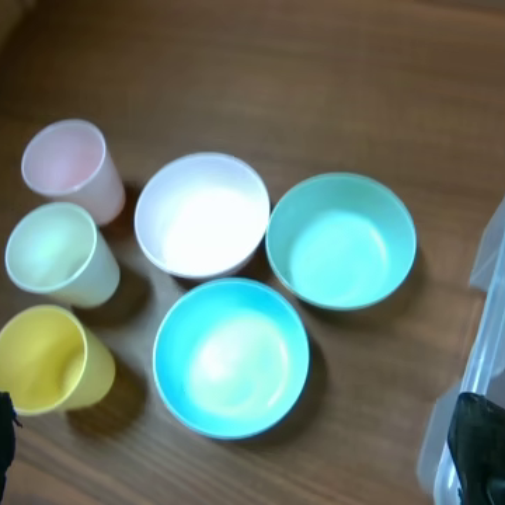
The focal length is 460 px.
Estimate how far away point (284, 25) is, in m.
0.534
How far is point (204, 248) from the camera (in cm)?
43.2
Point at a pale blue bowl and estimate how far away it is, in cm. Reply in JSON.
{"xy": [341, 244], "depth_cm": 41.6}
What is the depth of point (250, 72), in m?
0.513
